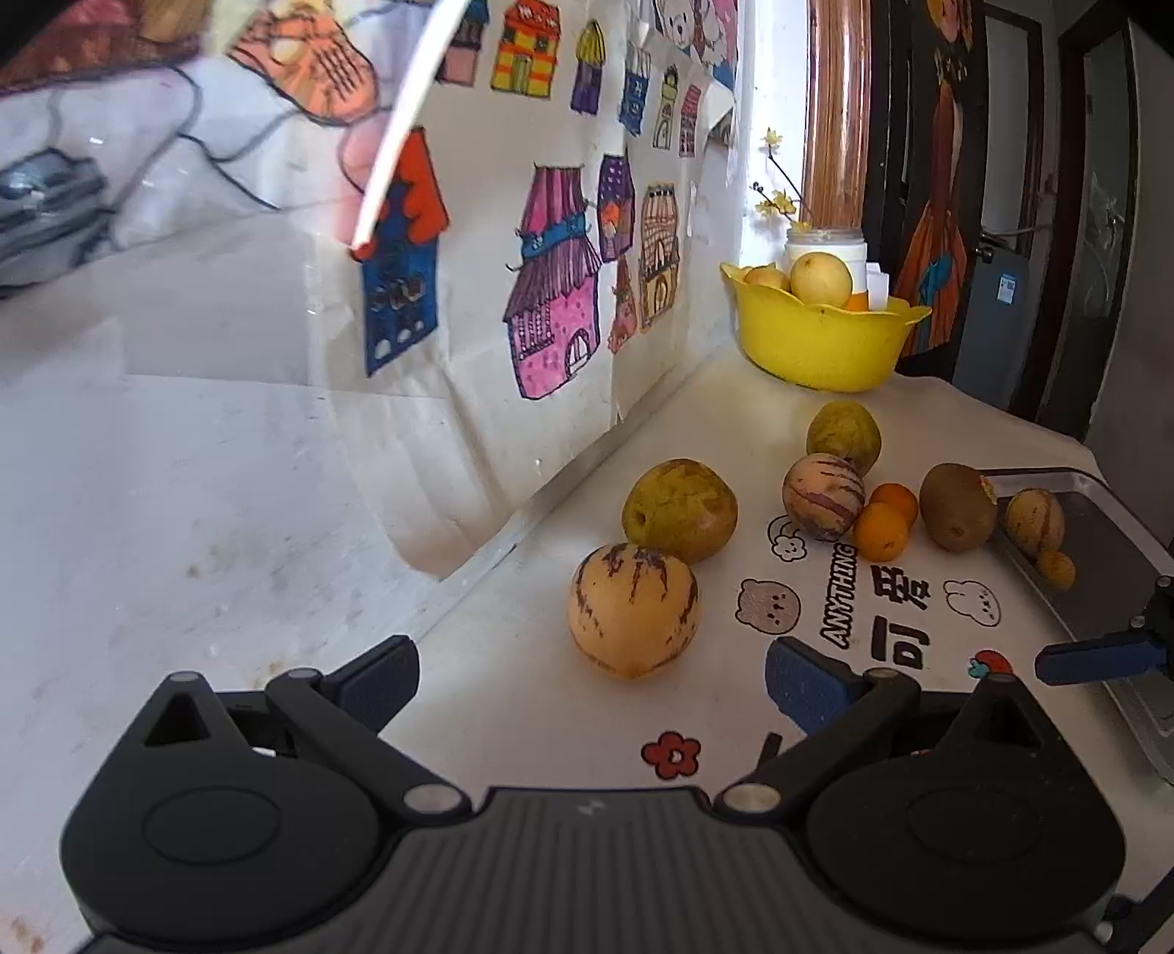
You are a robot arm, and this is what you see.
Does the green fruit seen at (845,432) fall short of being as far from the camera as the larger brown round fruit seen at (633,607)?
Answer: no
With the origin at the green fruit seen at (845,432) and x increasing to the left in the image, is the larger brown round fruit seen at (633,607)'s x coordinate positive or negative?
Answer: positive
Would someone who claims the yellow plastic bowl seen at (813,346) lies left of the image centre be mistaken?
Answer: yes
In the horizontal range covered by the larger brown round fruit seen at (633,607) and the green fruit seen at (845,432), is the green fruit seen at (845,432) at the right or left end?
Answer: right
